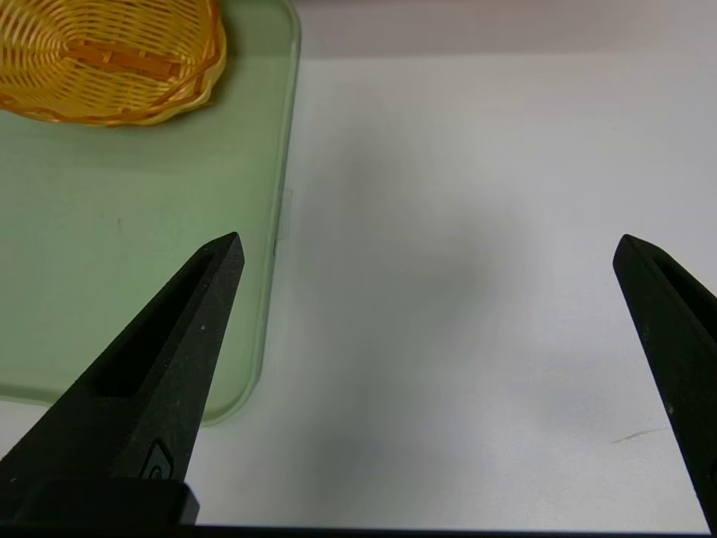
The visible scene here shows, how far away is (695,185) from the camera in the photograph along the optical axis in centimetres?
24.5

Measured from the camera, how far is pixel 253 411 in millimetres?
276

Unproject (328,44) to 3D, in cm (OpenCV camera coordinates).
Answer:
(-1.8, -14.1, 30.6)

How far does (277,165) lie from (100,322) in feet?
0.476

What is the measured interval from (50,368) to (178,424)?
0.913ft

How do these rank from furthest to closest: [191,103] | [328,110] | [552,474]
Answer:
1. [328,110]
2. [191,103]
3. [552,474]

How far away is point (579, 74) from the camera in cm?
26.9

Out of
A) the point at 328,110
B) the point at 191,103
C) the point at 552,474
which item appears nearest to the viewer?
the point at 552,474

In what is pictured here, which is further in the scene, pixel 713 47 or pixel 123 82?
pixel 123 82

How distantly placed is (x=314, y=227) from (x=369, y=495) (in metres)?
0.151

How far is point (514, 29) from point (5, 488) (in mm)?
309

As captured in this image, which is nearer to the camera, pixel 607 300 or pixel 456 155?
pixel 607 300

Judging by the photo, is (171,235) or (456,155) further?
(171,235)

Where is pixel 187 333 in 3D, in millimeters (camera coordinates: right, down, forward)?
(-29, 11, 85)

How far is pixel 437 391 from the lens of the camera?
0.256m

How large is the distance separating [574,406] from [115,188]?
302 mm

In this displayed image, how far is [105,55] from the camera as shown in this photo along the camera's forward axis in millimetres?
316

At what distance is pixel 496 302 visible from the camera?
0.843 feet

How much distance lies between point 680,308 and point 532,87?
0.732 ft

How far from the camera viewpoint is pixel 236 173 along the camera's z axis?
0.302m

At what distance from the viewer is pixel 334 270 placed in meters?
0.280

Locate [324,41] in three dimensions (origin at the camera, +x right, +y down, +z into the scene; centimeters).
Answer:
(-2.1, -14.3, 30.7)

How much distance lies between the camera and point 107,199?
31.8cm
